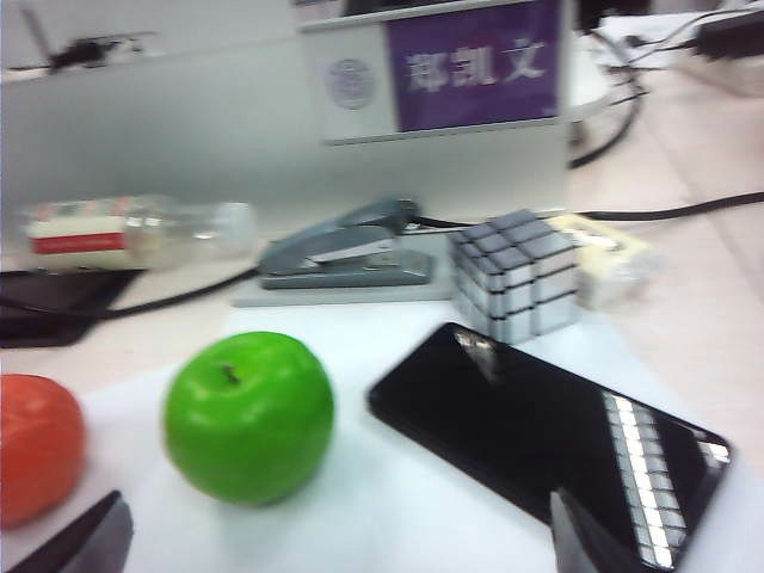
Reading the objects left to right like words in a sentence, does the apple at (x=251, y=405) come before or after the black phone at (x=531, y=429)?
before

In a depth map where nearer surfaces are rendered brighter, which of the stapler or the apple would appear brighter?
the apple

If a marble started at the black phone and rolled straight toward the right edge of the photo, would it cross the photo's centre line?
no

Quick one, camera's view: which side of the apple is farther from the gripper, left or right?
left

